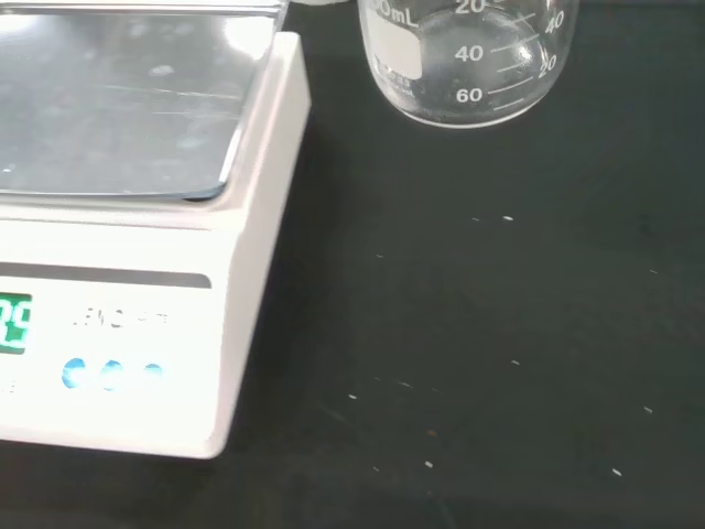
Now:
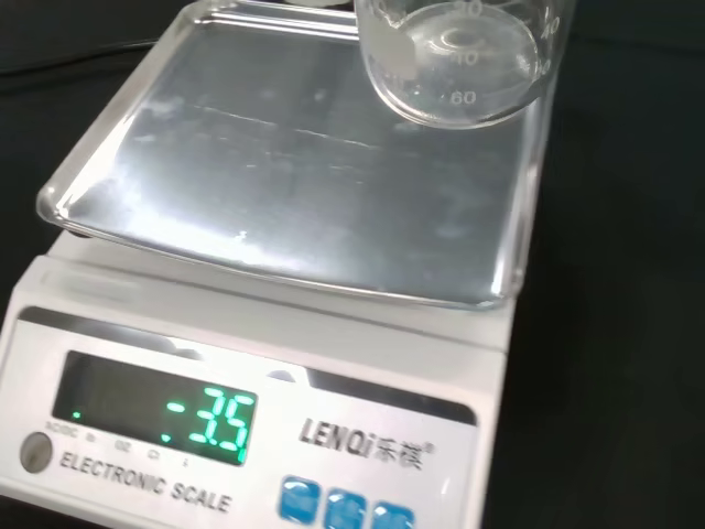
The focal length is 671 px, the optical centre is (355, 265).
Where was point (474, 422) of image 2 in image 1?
[208, 285]
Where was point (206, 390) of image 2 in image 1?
out of view
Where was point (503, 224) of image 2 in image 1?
[234, 134]
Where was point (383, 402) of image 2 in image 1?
[137, 283]
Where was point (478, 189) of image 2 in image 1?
[217, 110]
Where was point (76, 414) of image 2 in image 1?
out of view
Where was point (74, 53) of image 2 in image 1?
out of view
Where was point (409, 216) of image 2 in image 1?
[157, 137]
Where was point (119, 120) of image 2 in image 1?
out of view
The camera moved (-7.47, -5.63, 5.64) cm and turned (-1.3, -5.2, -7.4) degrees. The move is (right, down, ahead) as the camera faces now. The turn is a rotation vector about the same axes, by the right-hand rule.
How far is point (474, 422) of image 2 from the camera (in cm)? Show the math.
Match in image 1: (208, 285)
Lens distortion: small
Corrected for the turn = (208, 285) rotated by (1.3, 5.2, 7.4) degrees = (270, 255)
Disparity in x = 270 - 474 = -204 px
Pixels from centre = 270 - 355 = -85 px
Depth = (focal length · move right - pixels from centre · move ahead) / disparity = (671 · (-7.47) - (-85) · 5.64) / (-204) = (-5012.37 - (-479.4)) / (-204) = -4532.97 / (-204) = 22.2 cm
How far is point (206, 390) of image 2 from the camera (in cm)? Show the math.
Match in image 1: out of view, so can't triangulate
Depth by eye ≈ 24.4 cm
